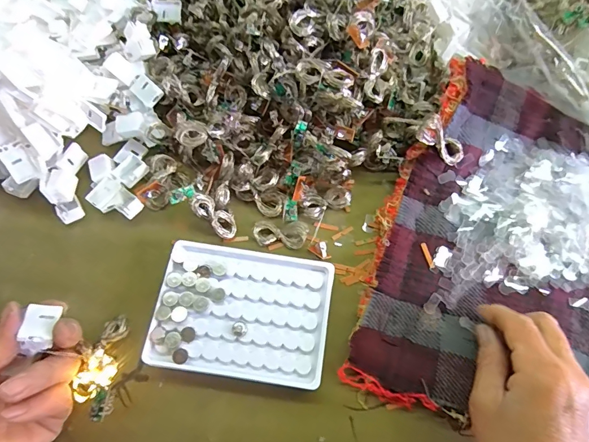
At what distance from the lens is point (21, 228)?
1.135ft

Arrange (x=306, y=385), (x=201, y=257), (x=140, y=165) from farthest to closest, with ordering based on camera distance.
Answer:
(x=140, y=165), (x=201, y=257), (x=306, y=385)

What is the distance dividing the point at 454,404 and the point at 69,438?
0.924ft

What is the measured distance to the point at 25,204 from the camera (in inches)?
13.91

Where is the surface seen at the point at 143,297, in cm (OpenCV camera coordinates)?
(-12.3, 6.2, 33.0)

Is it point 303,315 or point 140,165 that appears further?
point 140,165

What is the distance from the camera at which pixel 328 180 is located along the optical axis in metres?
0.35

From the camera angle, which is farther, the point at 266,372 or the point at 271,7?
the point at 271,7

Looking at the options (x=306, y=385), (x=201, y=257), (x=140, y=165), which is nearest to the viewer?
(x=306, y=385)

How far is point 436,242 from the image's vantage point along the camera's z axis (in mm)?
323

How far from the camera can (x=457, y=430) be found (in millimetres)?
289

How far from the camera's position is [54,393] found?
25.5cm

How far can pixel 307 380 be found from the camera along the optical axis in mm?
286

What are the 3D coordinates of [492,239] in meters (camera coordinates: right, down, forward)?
(0.166, 0.015, 0.320)

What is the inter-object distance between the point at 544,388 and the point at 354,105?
227 mm

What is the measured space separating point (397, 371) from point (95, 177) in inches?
11.66

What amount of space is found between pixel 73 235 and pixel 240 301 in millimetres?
157

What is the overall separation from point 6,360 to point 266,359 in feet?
0.53

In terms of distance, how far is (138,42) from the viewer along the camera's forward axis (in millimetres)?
360

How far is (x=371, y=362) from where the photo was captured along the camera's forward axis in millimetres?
293

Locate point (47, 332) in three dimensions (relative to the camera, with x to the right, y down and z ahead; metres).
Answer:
(-0.153, 0.069, 0.252)

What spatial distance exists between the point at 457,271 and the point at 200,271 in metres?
0.21
